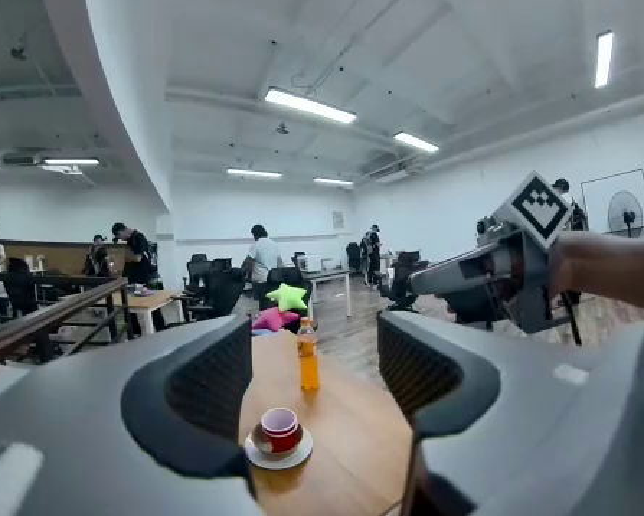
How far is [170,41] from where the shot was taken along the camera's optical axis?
132.7cm

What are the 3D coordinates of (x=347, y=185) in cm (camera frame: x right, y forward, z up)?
(77.3, 607.0, 211.8)

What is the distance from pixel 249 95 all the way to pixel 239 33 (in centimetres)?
110.4

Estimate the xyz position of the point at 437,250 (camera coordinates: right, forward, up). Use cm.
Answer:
(274.8, 488.8, 11.4)

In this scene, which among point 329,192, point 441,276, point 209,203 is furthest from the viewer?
point 329,192

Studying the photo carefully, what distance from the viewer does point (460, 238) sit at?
440.1 centimetres

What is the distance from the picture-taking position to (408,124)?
3824 mm

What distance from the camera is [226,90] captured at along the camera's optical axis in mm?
2382

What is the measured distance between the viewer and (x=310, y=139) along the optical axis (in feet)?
13.317

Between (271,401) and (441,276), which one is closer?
(441,276)

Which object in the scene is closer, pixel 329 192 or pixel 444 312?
pixel 444 312

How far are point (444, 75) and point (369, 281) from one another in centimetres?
470.6

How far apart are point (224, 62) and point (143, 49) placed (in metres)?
1.307

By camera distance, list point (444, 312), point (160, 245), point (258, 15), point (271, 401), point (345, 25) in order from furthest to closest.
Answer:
1. point (160, 245)
2. point (444, 312)
3. point (345, 25)
4. point (258, 15)
5. point (271, 401)

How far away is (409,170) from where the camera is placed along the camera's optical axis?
15.753ft

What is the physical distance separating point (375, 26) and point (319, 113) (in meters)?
1.295

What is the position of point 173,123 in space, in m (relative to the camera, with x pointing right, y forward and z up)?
(-2.599, 2.805, 2.225)

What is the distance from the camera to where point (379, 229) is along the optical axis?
5868 mm

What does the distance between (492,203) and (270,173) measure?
477.2 centimetres

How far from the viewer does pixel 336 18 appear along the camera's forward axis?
4.769 ft

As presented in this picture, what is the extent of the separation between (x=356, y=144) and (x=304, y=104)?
284.1cm

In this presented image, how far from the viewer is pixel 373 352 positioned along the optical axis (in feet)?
7.742

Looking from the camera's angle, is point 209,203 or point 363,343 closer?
point 363,343
